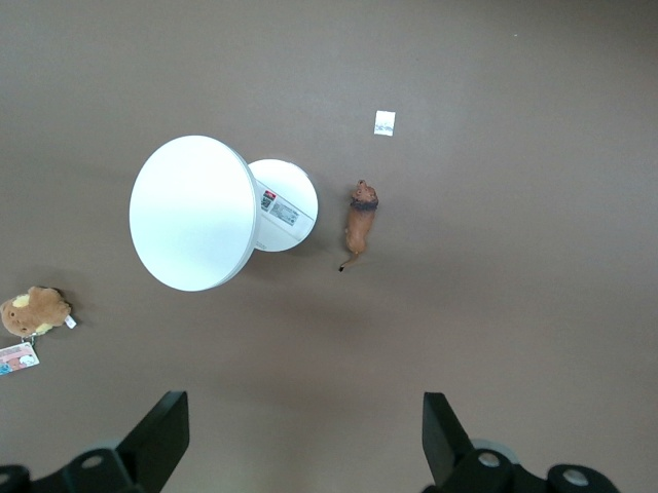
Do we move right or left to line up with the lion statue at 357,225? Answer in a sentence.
The lateral correction needed for the lion statue at 357,225 is to the right.
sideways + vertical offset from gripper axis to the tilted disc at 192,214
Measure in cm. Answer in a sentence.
To center the tilted disc at 192,214 on the tool axis, the gripper moves 9.2 centimeters left and 7.8 centimeters up.
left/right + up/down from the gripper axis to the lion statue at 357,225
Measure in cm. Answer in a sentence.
To line the gripper up with the lion statue at 357,225 in its own frame, it should move 4.0 centimeters right and 6.5 centimeters up.
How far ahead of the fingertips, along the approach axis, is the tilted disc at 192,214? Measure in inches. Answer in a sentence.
The approach-axis offset between the TCP and the tilted disc at 192,214 is 5.2 inches.
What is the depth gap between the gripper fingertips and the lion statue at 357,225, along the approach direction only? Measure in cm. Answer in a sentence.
The remaining forward travel before the fingers are even with the lion statue at 357,225 is 33.2 centimeters.
